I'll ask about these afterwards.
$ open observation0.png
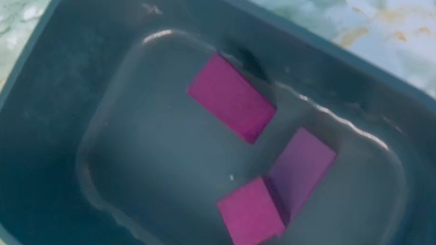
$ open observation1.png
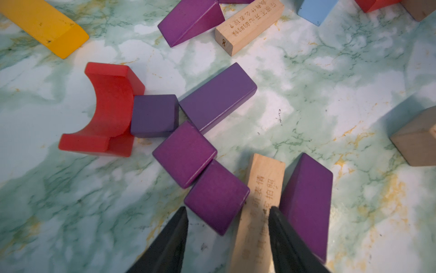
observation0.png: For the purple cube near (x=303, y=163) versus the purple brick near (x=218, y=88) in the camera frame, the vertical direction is down.
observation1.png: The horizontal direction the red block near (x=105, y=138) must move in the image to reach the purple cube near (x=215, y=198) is right.
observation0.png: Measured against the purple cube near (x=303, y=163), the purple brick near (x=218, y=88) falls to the left in the image.
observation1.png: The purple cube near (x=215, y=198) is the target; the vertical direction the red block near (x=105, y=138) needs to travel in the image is down.
